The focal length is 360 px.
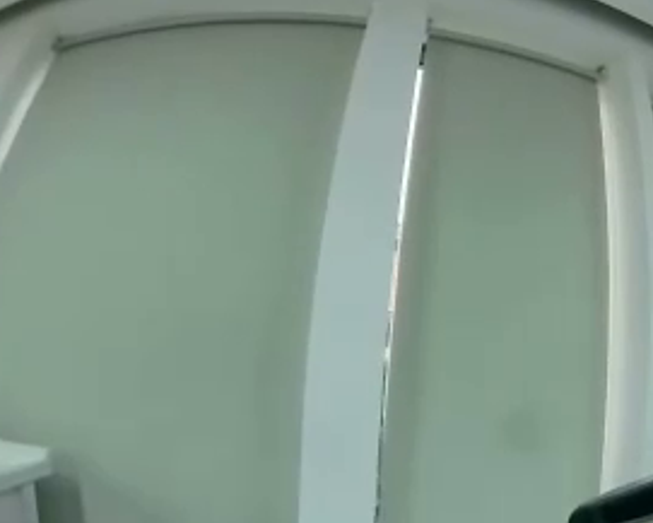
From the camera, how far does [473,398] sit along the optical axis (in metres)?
0.977

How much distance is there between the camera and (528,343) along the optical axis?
3.313 feet

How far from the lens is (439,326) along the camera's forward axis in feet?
3.499

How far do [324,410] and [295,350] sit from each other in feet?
0.806

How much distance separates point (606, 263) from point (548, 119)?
62.4 cm

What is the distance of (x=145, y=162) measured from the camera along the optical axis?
1.383 metres

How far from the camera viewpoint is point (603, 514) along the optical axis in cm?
13.3

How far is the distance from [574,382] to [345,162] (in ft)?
3.288

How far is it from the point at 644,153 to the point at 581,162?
240mm

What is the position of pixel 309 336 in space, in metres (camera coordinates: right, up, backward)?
(-0.048, -0.190, -0.961)

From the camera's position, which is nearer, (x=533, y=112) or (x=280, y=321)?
(x=280, y=321)

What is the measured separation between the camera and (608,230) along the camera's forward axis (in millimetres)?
1106

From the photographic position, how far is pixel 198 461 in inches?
39.95

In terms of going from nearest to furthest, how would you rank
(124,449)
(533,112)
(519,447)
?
(519,447)
(124,449)
(533,112)

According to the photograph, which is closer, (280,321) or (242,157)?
(280,321)

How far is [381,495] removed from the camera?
92.1cm

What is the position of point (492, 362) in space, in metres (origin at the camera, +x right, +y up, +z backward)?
(0.502, -0.296, -1.006)

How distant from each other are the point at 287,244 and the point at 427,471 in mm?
825

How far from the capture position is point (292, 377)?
1.066m

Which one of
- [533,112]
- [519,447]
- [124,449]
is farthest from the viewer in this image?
[533,112]

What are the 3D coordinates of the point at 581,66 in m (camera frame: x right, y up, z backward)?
(1.002, 0.937, -1.338)

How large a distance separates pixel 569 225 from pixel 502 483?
36.89 inches

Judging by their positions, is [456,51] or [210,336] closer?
[210,336]
